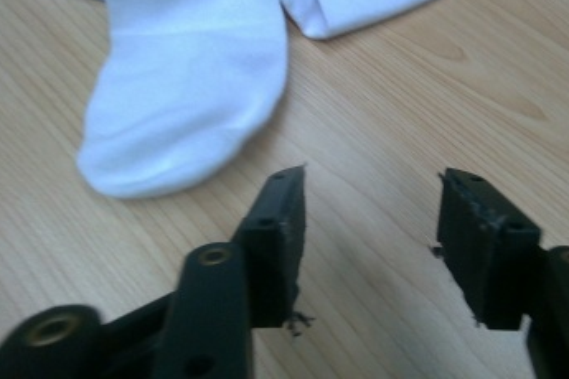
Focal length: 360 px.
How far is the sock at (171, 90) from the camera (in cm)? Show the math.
Actual size ≈ 8.0 cm
Opposite edges: (94, 90), (281, 90)
Size in pixels = 281 − 94 = 187 px
Distance = focal length × actual size / size in pixels = 360 × 8.0 / 187 = 15.4 cm
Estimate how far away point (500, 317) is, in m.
0.076
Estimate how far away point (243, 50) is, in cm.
15.8
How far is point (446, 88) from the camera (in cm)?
18.0
